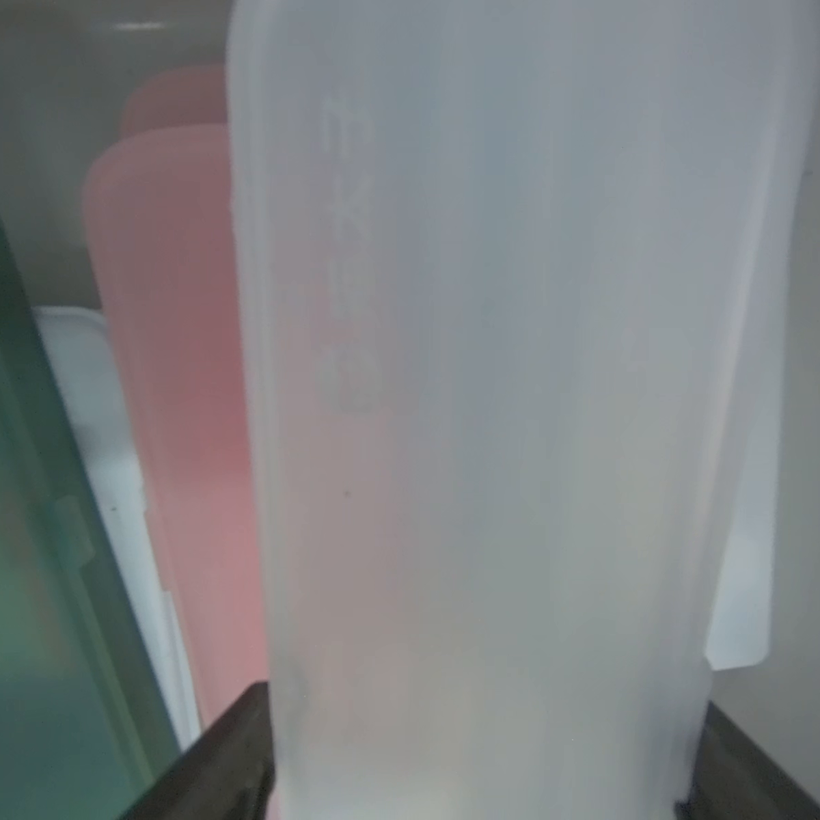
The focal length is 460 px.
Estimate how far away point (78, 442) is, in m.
0.133
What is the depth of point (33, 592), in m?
0.128
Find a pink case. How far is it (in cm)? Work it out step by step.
Position in the image: (160, 183)
Endpoints: (152, 131), (193, 679)
Size in pixels = sqrt((193 - 152)^2 + (679 - 131)^2) = 550 px
True size ≈ 15.9 cm
Depth = focal length * true size / size in pixels = 460 * 15.9 / 550 = 13.3 cm
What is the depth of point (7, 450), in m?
0.120
